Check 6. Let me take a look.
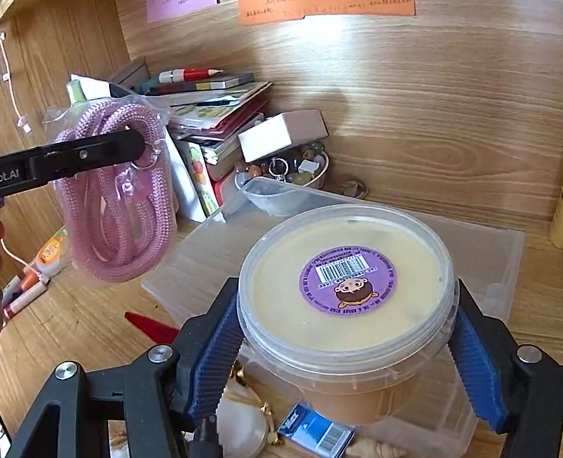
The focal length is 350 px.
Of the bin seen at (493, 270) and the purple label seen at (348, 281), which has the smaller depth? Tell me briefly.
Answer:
The nearer one is the purple label.
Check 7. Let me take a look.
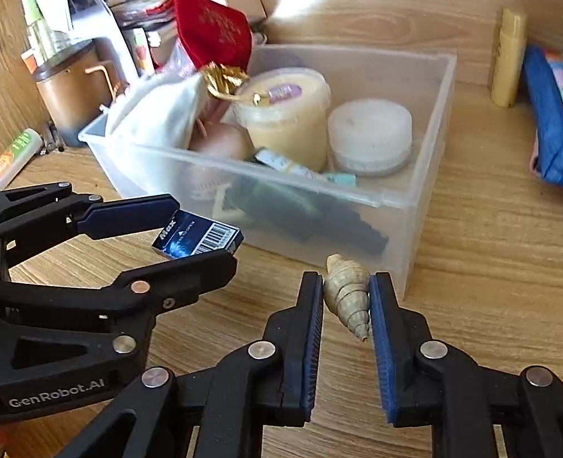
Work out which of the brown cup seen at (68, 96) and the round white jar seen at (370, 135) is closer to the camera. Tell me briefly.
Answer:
Going with the round white jar.
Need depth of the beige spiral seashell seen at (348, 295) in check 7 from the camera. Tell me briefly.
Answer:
The camera is 11.6 cm from the beige spiral seashell seen at (348, 295) in check 7.
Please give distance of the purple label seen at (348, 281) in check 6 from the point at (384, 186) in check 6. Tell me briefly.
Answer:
Around 32.2 cm, point to point.
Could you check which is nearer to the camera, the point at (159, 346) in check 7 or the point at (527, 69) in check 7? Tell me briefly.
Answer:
The point at (159, 346) in check 7, it seems.
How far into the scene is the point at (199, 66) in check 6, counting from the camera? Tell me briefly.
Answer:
It's roughly 44.2 cm from the lens.
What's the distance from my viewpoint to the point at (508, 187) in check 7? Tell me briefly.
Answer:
The depth is 21.7 cm.
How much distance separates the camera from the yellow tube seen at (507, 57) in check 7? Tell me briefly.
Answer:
Approximately 24.0 cm.
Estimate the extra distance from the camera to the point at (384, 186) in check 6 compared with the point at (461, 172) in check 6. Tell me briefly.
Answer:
It's 6.5 cm deeper.
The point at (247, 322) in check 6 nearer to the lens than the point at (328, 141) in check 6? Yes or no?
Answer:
yes
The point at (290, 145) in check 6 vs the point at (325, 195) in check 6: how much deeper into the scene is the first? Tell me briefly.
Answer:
By about 5.3 cm.
